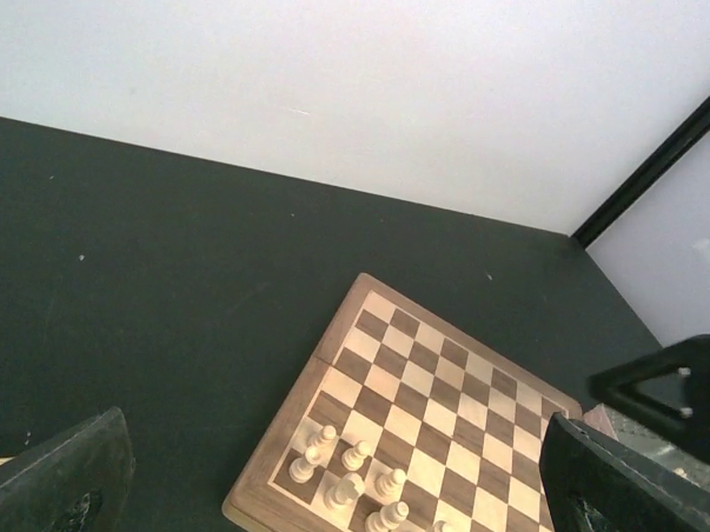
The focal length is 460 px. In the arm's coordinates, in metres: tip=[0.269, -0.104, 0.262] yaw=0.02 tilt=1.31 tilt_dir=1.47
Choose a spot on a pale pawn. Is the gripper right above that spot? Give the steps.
Pale pawn: pixel (382, 521)
Where the gripper would land: below the image
Error right in the image ≈ 0.117 m
Error up in the image ≈ 0.072 m
Image right, in the arm's axes = (cos(yaw), sin(yaw)) = (cos(0.02), sin(0.02)) = (1.000, 0.020)
Image up, in the arm's axes = (-sin(yaw), cos(yaw)) = (-0.020, 1.000)
Move = error right × image right + error up × image up = 0.117 × (1.000, 0.020) + 0.072 × (-0.020, 1.000) = (0.116, 0.074) m
Target = tip + move = (0.269, -0.104) + (0.116, 0.074) = (0.385, -0.030) m
Length of the move = √(0.116² + 0.074²) = 0.138 m
Lined up (within 0.02 m)? 0.138 ≥ 0.02, so no
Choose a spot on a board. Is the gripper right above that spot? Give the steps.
Board: pixel (446, 412)
Where the gripper would land: below the image
Error right in the image ≈ 0.199 m
Error up in the image ≈ 0.184 m
Image right, in the arm's axes = (cos(yaw), sin(yaw)) = (cos(0.02), sin(0.02)) = (1.000, 0.020)
Image up, in the arm's axes = (-sin(yaw), cos(yaw)) = (-0.020, 1.000)
Move = error right × image right + error up × image up = 0.199 × (1.000, 0.020) + 0.184 × (-0.020, 1.000) = (0.195, 0.188) m
Target = tip + move = (0.269, -0.104) + (0.195, 0.188) = (0.464, 0.084) m
Length of the move = √(0.195² + 0.188²) = 0.271 m
Lined up (within 0.02 m)? 0.271 ≥ 0.02, so no
